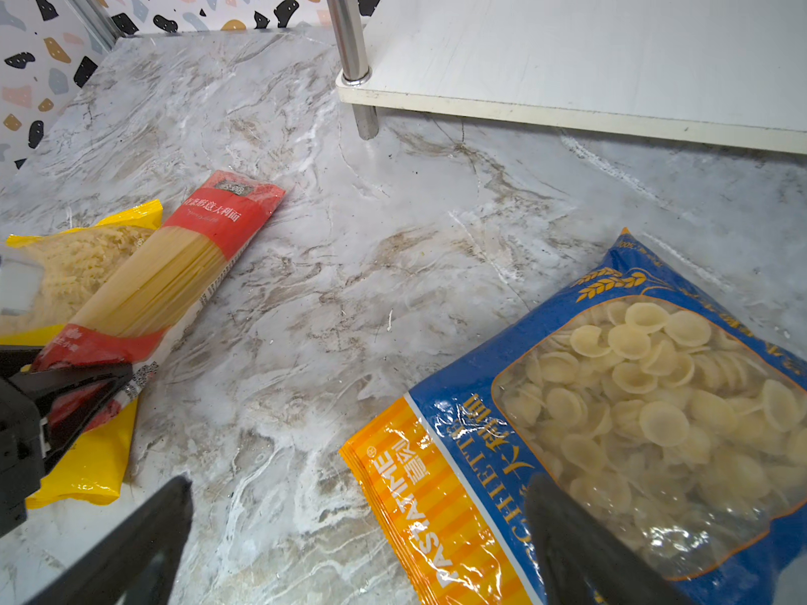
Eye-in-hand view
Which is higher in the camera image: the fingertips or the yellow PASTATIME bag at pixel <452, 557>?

the fingertips

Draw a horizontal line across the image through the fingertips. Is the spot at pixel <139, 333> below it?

no

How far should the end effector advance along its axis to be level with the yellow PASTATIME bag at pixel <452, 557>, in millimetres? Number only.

58

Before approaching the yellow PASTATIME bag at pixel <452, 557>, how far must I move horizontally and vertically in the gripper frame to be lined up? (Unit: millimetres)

right 59, down 140

